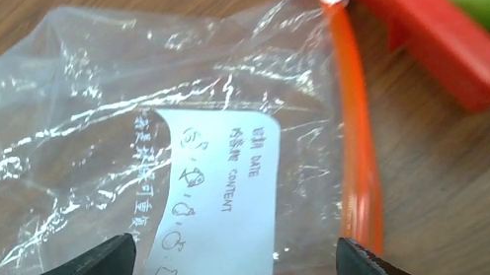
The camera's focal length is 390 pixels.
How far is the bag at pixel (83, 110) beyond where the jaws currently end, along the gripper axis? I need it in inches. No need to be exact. That'd be 6 inches.
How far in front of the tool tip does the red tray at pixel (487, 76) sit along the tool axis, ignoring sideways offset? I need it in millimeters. 42 millimeters ahead.
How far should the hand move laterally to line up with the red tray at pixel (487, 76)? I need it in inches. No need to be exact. I'd say 4 inches to the right.
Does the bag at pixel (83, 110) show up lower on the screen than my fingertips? No.
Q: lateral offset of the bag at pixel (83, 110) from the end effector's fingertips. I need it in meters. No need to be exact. Roughly 0.12 meters to the left.
